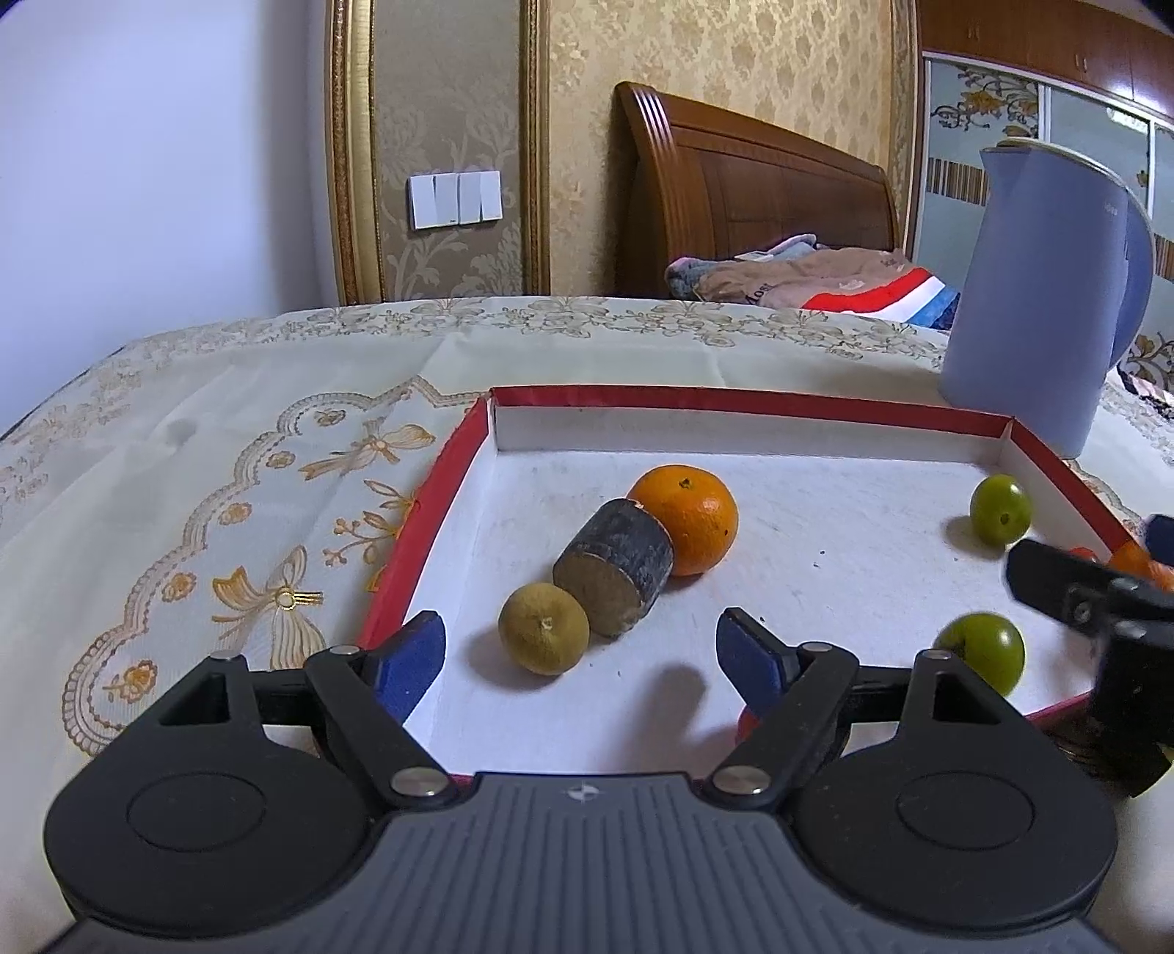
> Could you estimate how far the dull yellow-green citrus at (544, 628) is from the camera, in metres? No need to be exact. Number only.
0.15
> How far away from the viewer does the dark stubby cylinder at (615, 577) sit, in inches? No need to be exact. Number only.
6
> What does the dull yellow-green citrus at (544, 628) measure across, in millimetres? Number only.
28
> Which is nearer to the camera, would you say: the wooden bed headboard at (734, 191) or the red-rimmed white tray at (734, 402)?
red-rimmed white tray
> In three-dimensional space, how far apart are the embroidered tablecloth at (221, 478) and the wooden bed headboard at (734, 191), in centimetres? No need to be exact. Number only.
133
